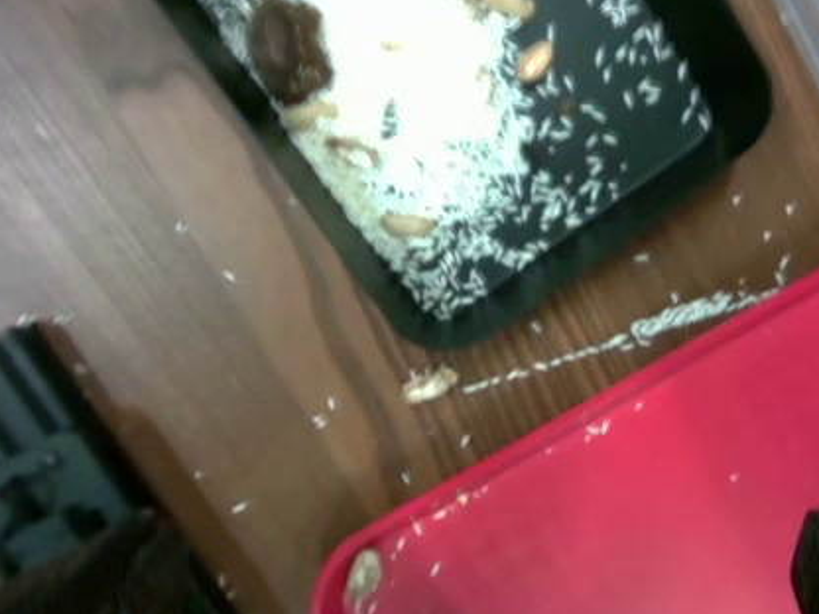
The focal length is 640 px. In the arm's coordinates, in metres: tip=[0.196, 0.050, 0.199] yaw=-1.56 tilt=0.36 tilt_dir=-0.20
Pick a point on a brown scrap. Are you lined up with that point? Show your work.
Brown scrap: at (430, 380)
Where the gripper would land: (453, 345)
Offset right in the picture: about -0.010 m
Offset up in the picture: about -0.019 m
Picture right, in the arm's axes = (cos(yaw), sin(yaw)) = (cos(-1.56), sin(-1.56)) = (0.011, -1.000)
Picture up, in the arm's axes = (-sin(yaw), cos(yaw)) = (1.000, 0.011)
Move = offset right * picture right + offset up * picture up = -0.010 * (0.011, -1.000) + (-0.019) * (1.000, 0.011) = (-0.019, 0.010) m
New position = tip + move = (0.196, 0.050) + (-0.019, 0.010) = (0.177, 0.060) m
Length of the move = sqrt((-0.019)^2 + 0.010^2) = 0.021 m
Lined up (within 0.02 m)? 0.021 >= 0.02, so no
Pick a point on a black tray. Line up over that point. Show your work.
Black tray: at (686, 140)
Where the gripper would land: (453, 345)
Offset right in the picture: about 0.109 m
Offset up in the picture: about 0.095 m
Picture right, in the arm's axes = (cos(yaw), sin(yaw)) = (cos(-1.56), sin(-1.56)) = (0.011, -1.000)
Picture up, in the arm's axes = (-sin(yaw), cos(yaw)) = (1.000, 0.011)
Move = offset right * picture right + offset up * picture up = 0.109 * (0.011, -1.000) + 0.095 * (1.000, 0.011) = (0.096, -0.108) m
New position = tip + move = (0.196, 0.050) + (0.096, -0.108) = (0.292, -0.058) m
Length of the move = sqrt(0.096^2 + (-0.108)^2) = 0.144 m
Lined up before the move (within 0.02 m)? 0.144 >= 0.02, so no
